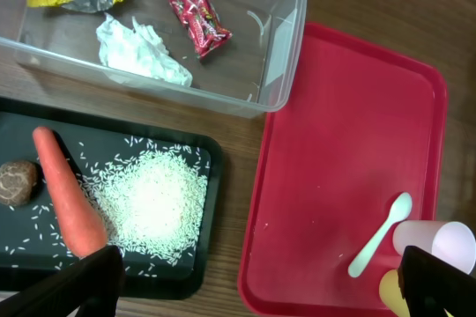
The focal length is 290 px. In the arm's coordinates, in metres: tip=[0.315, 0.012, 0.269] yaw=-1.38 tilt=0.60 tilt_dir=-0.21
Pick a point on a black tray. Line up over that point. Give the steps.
Black tray: pixel (11, 117)
Where the gripper would land: (205, 205)
Gap right in the picture ~ -0.214 m
Gap up in the picture ~ 0.096 m
Picture right, in the arm's axes = (cos(yaw), sin(yaw)) = (cos(-1.38), sin(-1.38)) = (0.190, -0.982)
Picture up, in the arm's axes = (-sin(yaw), cos(yaw)) = (0.982, 0.190)
Move = gap right * picture right + gap up * picture up = -0.214 * (0.190, -0.982) + 0.096 * (0.982, 0.190) = (0.054, 0.228) m
New position = tip + move = (0.315, 0.012) + (0.054, 0.228) = (0.369, 0.240) m
Length of the move = sqrt(0.054**2 + 0.228**2) = 0.234 m
Lined up before the move (within 0.02 m)? 0.234 >= 0.02, so no
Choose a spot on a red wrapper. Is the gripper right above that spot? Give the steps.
Red wrapper: pixel (196, 13)
Where the gripper would land: (205, 205)
Gap right in the picture ~ -0.021 m
Gap up in the picture ~ 0.235 m
Picture right, in the arm's axes = (cos(yaw), sin(yaw)) = (cos(-1.38), sin(-1.38)) = (0.190, -0.982)
Picture up, in the arm's axes = (-sin(yaw), cos(yaw)) = (0.982, 0.190)
Move = gap right * picture right + gap up * picture up = -0.021 * (0.190, -0.982) + 0.235 * (0.982, 0.190) = (0.227, 0.065) m
New position = tip + move = (0.315, 0.012) + (0.227, 0.065) = (0.542, 0.077) m
Length of the move = sqrt(0.227**2 + 0.065**2) = 0.236 m
Lined up (within 0.02 m)? 0.236 >= 0.02, so no
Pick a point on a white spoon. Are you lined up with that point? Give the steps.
White spoon: pixel (401, 206)
Where the gripper would land: (205, 205)
Gap right in the picture ~ 0.295 m
Gap up in the picture ~ -0.005 m
Picture right, in the arm's axes = (cos(yaw), sin(yaw)) = (cos(-1.38), sin(-1.38)) = (0.190, -0.982)
Picture up, in the arm's axes = (-sin(yaw), cos(yaw)) = (0.982, 0.190)
Move = gap right * picture right + gap up * picture up = 0.295 * (0.190, -0.982) + (-0.005) * (0.982, 0.190) = (0.051, -0.291) m
New position = tip + move = (0.315, 0.012) + (0.051, -0.291) = (0.366, -0.279) m
Length of the move = sqrt(0.051**2 + (-0.291)**2) = 0.295 m
Lined up (within 0.02 m)? 0.295 >= 0.02, so no
